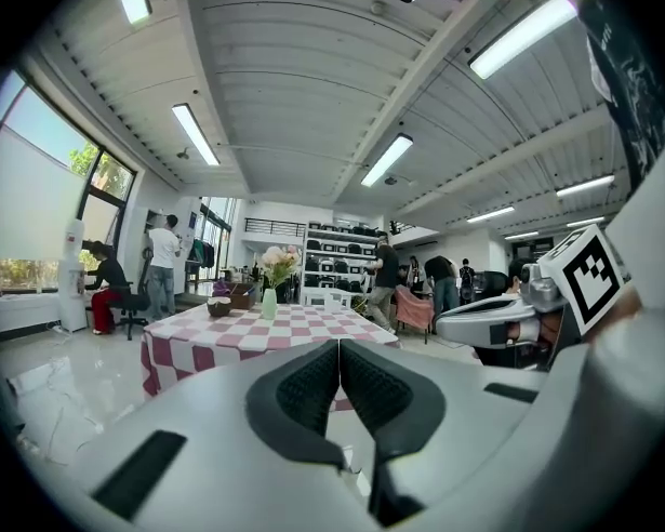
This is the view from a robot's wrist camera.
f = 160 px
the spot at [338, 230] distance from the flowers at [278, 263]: 2.93 m
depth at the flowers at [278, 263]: 0.65 m
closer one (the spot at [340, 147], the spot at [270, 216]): the spot at [340, 147]
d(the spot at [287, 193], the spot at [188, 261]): 3.16 m
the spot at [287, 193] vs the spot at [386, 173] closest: the spot at [386, 173]
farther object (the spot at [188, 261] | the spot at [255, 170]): the spot at [188, 261]
